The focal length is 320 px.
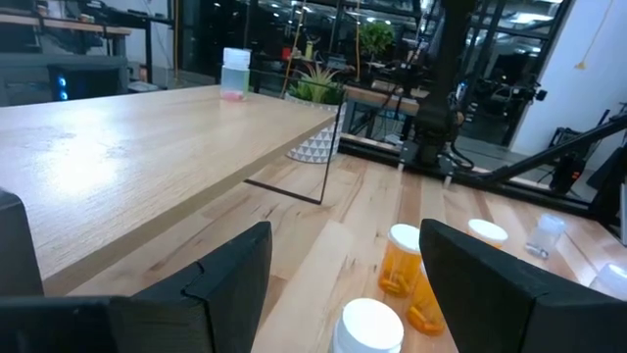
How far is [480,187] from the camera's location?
2.308 feet

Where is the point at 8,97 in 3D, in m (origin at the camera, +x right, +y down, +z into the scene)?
(-2.487, -0.670, 2.536)

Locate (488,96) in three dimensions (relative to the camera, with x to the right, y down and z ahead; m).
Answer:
(0.993, -0.486, 1.822)

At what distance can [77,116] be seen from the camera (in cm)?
25.5

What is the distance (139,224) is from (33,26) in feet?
12.129

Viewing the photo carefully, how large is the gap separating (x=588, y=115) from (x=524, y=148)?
0.689 meters

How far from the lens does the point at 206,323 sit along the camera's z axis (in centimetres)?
5.8

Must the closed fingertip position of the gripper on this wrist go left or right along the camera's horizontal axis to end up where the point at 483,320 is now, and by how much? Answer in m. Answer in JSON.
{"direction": "right", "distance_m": 0.028}

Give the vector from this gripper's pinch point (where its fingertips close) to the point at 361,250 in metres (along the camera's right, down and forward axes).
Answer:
(0.047, 0.071, 0.302)

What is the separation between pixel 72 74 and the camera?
2686 mm

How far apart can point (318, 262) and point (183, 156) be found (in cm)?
21.5

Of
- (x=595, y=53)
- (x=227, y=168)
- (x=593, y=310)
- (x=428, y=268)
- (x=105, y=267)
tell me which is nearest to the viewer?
(x=593, y=310)

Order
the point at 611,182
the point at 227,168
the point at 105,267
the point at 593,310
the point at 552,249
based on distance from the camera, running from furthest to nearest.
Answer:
the point at 611,182 > the point at 552,249 > the point at 227,168 > the point at 105,267 > the point at 593,310

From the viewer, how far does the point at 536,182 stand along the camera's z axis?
2.564 ft

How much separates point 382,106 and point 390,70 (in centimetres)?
43.7

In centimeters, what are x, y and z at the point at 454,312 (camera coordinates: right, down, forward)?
(3.7, 3.6, 8.5)

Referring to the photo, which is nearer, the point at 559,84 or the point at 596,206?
the point at 596,206

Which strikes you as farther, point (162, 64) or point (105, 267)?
point (162, 64)

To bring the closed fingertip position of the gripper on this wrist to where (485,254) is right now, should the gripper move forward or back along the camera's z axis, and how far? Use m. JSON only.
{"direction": "back", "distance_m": 0.033}

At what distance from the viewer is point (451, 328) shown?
8.8cm

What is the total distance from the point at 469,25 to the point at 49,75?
3303mm

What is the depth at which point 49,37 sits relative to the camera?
283.9 cm

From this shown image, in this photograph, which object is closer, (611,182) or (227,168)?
(227,168)

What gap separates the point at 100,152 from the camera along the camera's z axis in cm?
20.0

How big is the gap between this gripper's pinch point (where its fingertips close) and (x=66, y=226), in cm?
11.6

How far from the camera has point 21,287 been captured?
0.317 feet

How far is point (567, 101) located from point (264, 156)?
175.89 inches
